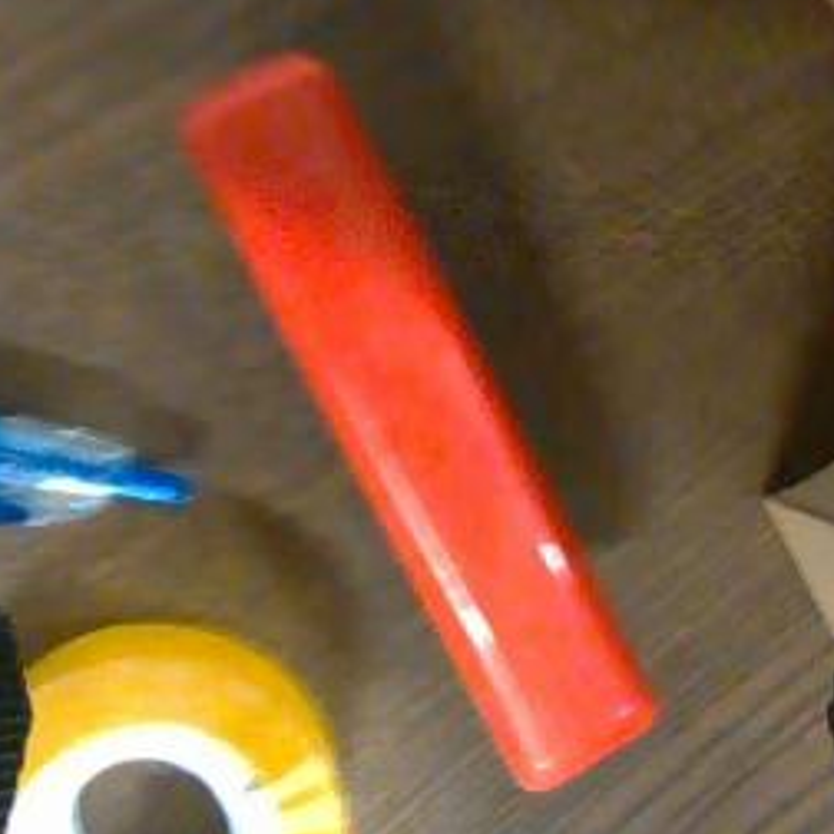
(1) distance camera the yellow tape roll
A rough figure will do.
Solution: 6 in
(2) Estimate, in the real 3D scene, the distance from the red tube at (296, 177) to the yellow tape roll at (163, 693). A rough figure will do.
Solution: 3 in
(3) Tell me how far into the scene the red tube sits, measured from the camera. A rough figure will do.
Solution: 5 in
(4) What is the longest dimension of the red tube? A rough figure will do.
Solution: 4 in
